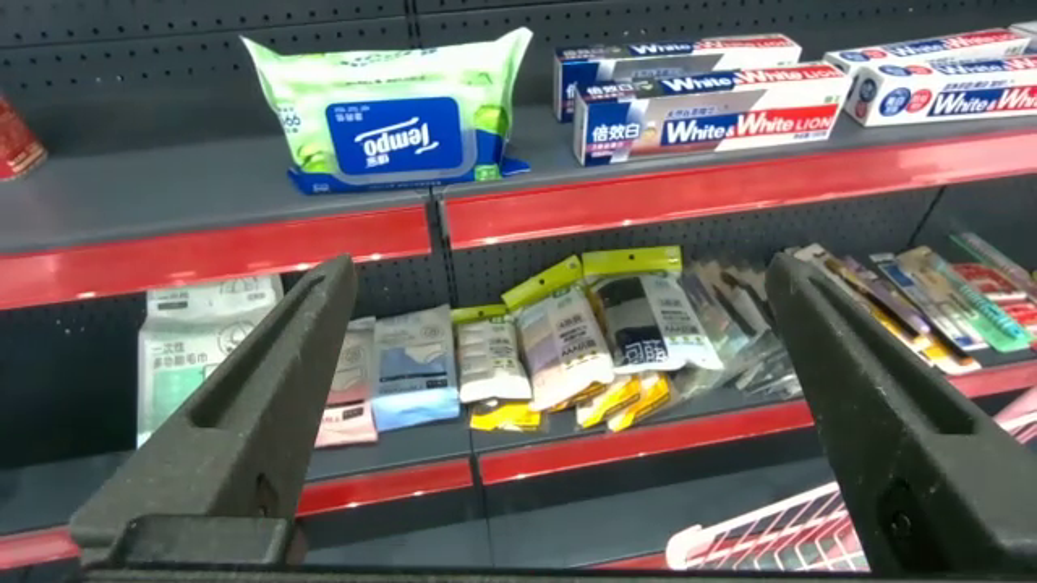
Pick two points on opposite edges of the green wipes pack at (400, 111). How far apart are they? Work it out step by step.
True span ≈ 17.0 cm
Edges: (279, 116), (510, 107)
Span in pixels = √((510 - 279)² + (116 - 107)²) = 231 px
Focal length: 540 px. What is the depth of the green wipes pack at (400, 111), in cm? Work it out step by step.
Distance = focal length · true span / span in pixels = 540 · 17.0 / 231 = 39.7 cm
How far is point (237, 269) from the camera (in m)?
0.43
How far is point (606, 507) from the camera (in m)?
1.03
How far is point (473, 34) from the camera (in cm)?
63.0
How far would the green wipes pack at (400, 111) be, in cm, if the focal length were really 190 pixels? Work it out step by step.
Distance = focal length · true span / span in pixels = 190 · 17.0 / 231 = 14.0 cm
